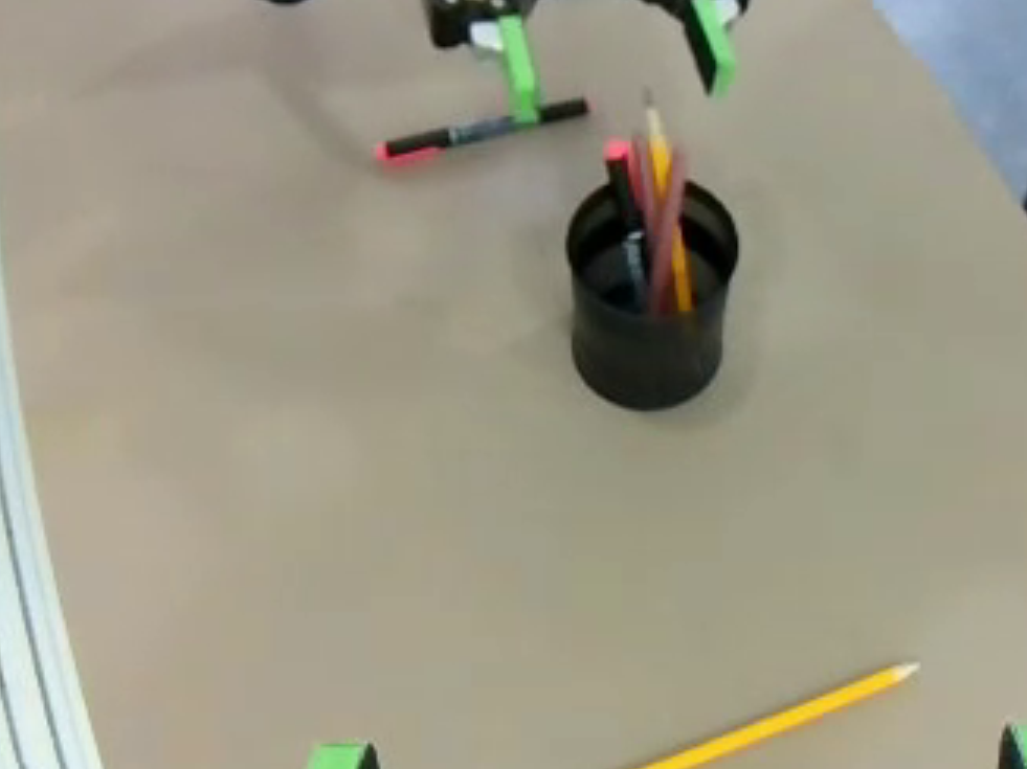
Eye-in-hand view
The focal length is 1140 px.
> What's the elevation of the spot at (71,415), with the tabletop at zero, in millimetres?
0mm
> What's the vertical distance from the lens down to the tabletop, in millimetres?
545mm
